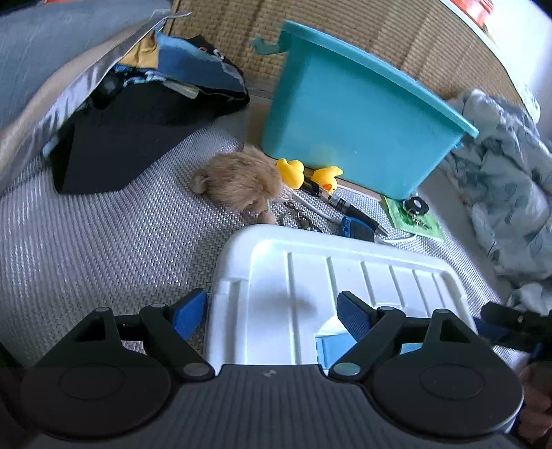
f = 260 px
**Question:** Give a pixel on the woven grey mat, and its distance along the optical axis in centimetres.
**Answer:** (104, 249), 15.4 centimetres

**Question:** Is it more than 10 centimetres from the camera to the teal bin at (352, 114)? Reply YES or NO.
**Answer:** YES

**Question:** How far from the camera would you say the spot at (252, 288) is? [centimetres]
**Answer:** about 16.0 centimetres

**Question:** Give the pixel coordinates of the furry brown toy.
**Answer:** (242, 183)

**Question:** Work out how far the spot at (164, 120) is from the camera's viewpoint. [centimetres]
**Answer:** about 25.5 centimetres

